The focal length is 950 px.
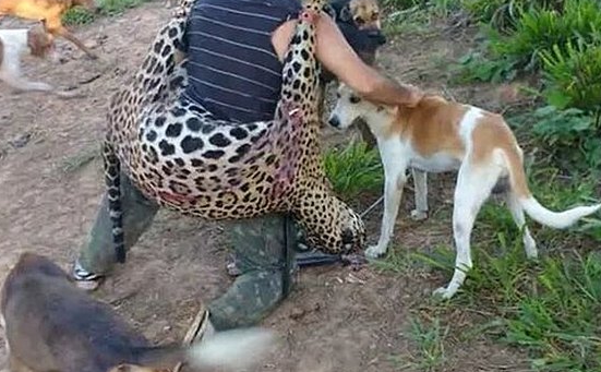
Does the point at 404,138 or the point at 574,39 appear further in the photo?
the point at 574,39

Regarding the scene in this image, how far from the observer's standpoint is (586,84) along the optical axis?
186 inches

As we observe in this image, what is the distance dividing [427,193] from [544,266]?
0.96 metres

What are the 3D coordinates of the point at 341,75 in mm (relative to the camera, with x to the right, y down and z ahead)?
(165, -439, 3774)

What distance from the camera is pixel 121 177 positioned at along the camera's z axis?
418cm

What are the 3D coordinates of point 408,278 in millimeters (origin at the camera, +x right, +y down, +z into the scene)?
(480, 412, 4200)

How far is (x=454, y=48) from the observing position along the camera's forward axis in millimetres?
6032

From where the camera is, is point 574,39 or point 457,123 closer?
point 457,123

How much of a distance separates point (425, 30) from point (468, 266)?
2800 mm

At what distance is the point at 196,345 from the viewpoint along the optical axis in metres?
3.65

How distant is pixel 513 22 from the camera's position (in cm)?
580

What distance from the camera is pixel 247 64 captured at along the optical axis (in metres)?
3.65

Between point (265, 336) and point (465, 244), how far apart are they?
0.91m

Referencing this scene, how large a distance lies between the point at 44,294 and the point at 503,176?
1.86 m

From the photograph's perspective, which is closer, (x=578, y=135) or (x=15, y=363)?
(x=15, y=363)

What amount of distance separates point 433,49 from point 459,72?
47 cm

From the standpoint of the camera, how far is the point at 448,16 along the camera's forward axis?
6386 mm

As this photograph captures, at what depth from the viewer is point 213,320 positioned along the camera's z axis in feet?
12.8

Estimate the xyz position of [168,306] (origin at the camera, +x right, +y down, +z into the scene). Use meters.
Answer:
(-0.59, 0.54, 4.30)

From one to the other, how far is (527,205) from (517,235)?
384mm

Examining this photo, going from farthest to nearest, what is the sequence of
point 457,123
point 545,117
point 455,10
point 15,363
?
point 455,10 > point 545,117 > point 457,123 > point 15,363

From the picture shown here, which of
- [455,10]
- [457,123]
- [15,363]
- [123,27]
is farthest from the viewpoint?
[123,27]

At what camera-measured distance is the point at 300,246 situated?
170 inches
